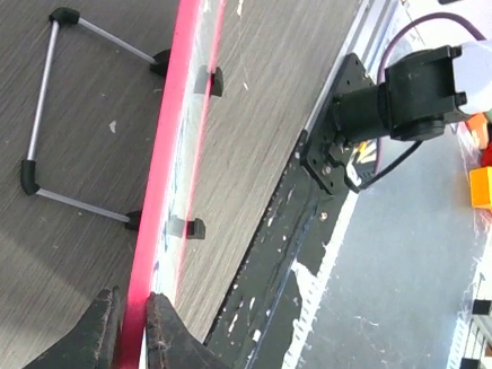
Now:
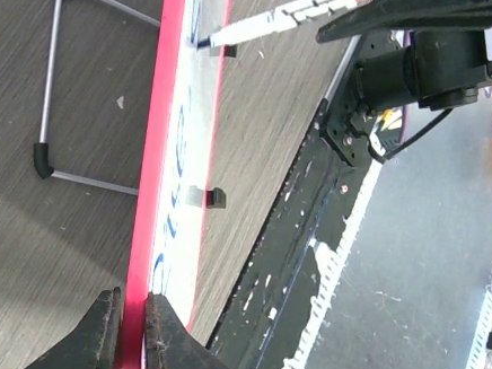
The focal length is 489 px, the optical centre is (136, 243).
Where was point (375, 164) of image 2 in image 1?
[352, 193]
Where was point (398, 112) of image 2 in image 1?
[373, 145]
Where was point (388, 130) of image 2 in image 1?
[364, 163]
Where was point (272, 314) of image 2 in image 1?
[256, 336]
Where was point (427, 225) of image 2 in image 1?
[401, 252]
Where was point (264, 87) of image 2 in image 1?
[248, 117]
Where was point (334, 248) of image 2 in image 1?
[315, 273]
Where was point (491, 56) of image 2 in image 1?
[458, 89]
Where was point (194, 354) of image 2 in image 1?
on the gripper
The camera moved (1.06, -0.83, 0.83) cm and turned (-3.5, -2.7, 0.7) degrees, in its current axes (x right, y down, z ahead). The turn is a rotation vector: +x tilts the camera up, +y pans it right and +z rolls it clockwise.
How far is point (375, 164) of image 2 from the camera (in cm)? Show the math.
Match in image 1: (352, 193)
Lens distortion: small
With the camera's turn undone = (352, 193) rotated by (3.5, 2.7, -0.7) degrees = (381, 158)
Shift in x = 381 - 375 = 6 px, too small to triangulate
Estimated depth ≈ 59.6 cm
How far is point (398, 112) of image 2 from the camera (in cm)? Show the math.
Match in image 1: (373, 145)
Lens distortion: small
With the camera's turn undone = (373, 145) rotated by (3.5, 2.7, -0.7) degrees = (404, 107)
Shift in x = 404 - 398 = 6 px, too small to triangulate
Estimated depth ≈ 62.7 cm
